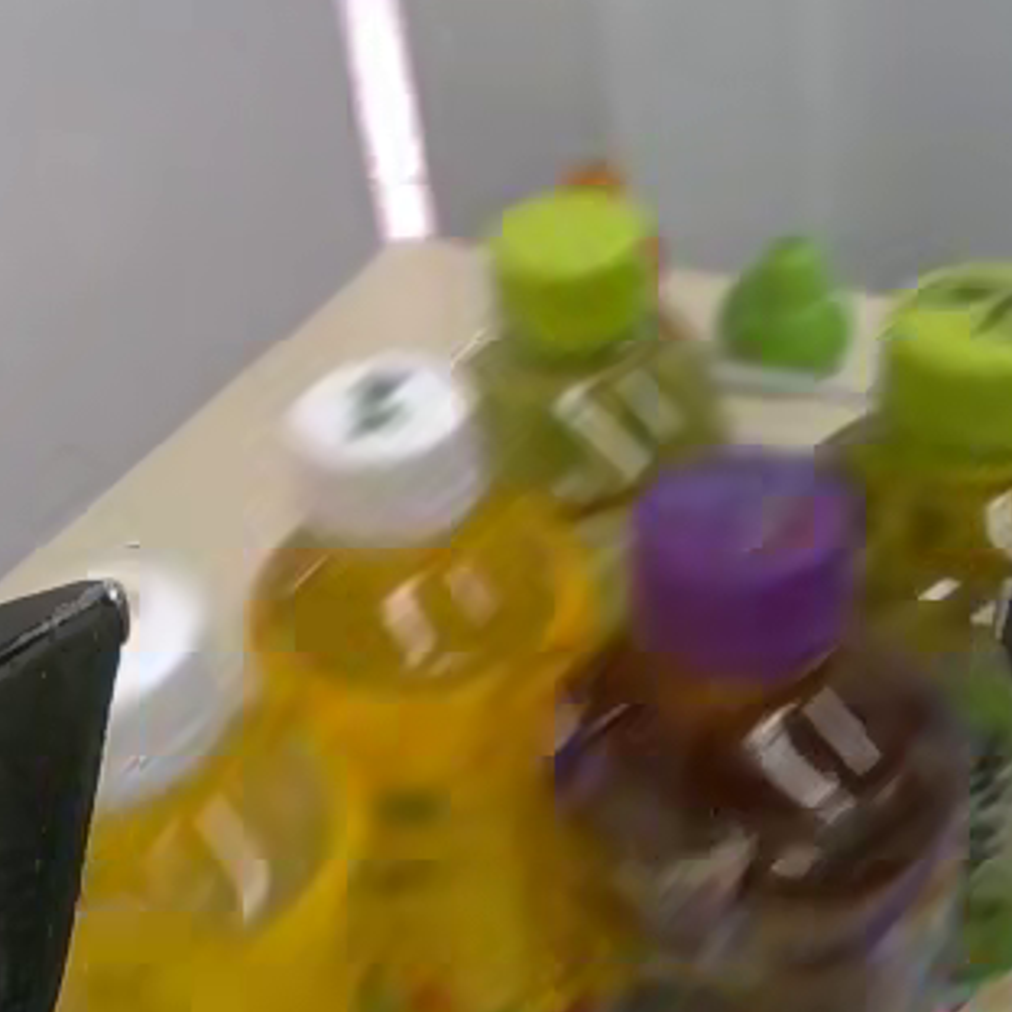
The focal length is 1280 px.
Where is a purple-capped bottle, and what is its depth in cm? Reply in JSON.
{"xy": [763, 786], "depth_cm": 16.7}
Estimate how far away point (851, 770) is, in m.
0.168
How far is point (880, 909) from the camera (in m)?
0.171
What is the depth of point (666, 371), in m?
0.226
